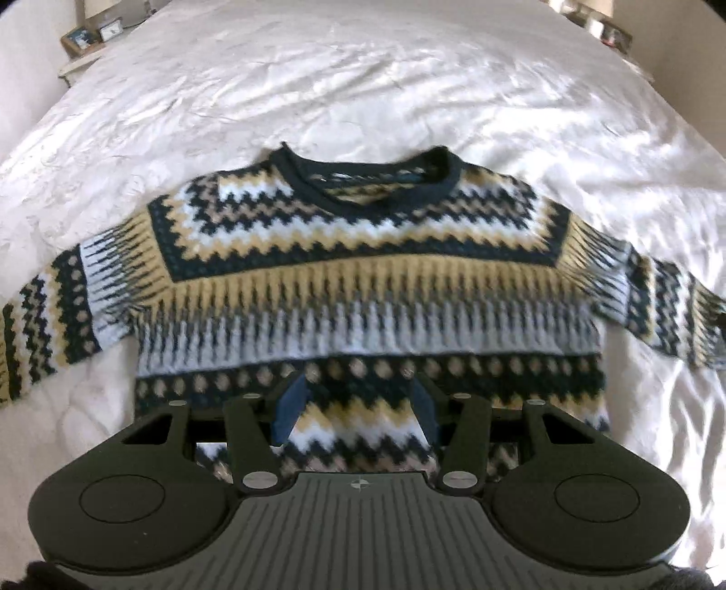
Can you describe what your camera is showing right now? A patterned knit sweater is laid out flat with its sleeves spread on a rumpled white bed covering, with my black gripper in the foreground.
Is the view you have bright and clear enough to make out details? Yes, the scene is brightly lit and the knit pattern is easy to make out.
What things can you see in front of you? I can see a patterned sweater, a wrinkled white bed covering, my gripper with blue-tipped fingers, and parts of small tables with framed pictures at the top corners.
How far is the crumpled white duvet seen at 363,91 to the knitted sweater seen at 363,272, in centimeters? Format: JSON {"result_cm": 29.6}
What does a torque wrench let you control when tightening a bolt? How much torque is applied
